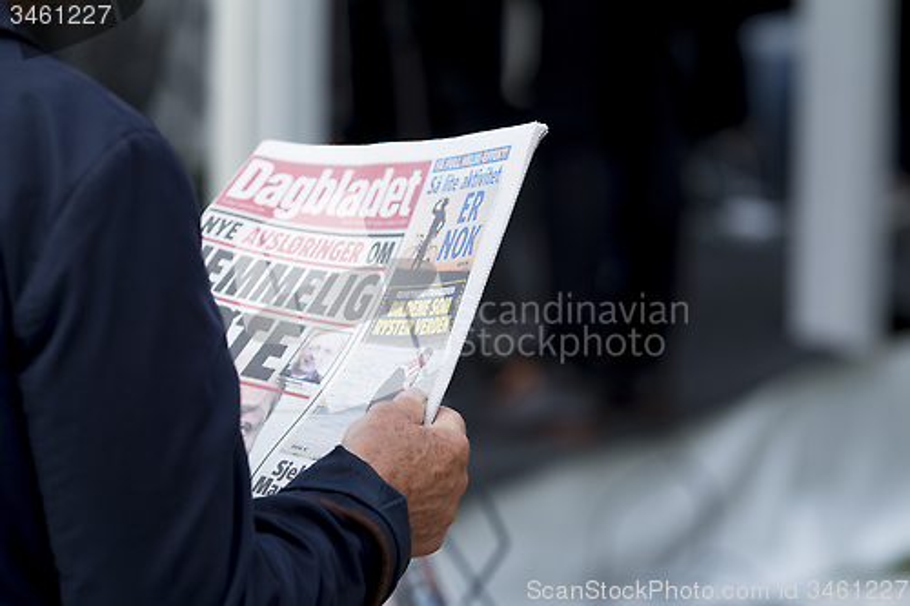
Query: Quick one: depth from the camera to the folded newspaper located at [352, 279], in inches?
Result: 39.4 inches.
